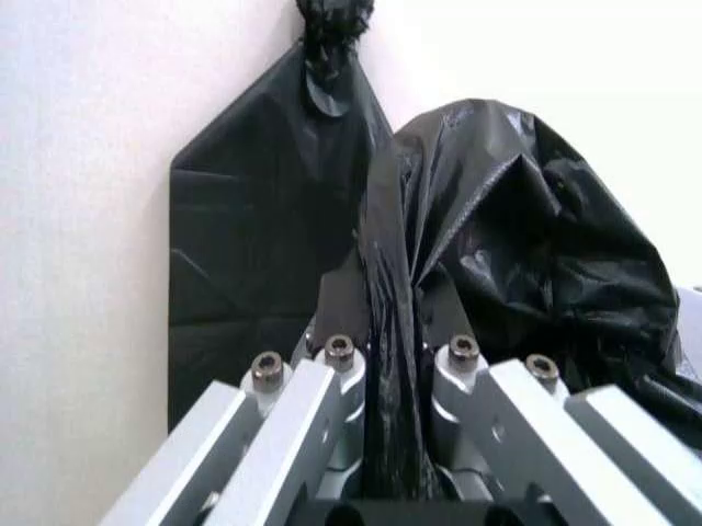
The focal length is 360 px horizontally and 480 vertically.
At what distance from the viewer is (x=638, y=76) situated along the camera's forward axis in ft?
2.079

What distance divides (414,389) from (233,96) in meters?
0.347

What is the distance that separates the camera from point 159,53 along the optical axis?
0.341 metres

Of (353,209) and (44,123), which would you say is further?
(353,209)

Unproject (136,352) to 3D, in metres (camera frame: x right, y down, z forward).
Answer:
(-0.231, 0.071, 0.386)

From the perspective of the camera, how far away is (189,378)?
0.388 m

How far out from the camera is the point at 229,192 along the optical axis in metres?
0.378

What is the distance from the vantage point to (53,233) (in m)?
0.334

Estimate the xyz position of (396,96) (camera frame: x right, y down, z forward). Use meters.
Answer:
(0.059, -0.159, 0.453)

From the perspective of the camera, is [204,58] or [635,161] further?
[635,161]

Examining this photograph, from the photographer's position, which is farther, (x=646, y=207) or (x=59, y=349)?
(x=646, y=207)

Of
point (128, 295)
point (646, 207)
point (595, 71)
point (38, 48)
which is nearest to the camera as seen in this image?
point (38, 48)

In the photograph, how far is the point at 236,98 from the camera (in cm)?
37.1

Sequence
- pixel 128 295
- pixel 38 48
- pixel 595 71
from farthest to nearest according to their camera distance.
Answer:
pixel 595 71
pixel 128 295
pixel 38 48

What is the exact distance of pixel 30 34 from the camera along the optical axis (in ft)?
0.987

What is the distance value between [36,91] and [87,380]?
8.39 inches

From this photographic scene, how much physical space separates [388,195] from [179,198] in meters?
0.299

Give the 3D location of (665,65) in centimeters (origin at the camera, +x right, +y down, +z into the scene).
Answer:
(58.0, -27.5, 66.1)

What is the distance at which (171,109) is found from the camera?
354 millimetres

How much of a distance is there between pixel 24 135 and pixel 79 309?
0.127 m

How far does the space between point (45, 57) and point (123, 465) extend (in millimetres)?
320

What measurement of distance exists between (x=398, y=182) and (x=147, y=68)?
323 mm

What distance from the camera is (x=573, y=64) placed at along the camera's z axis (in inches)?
22.17
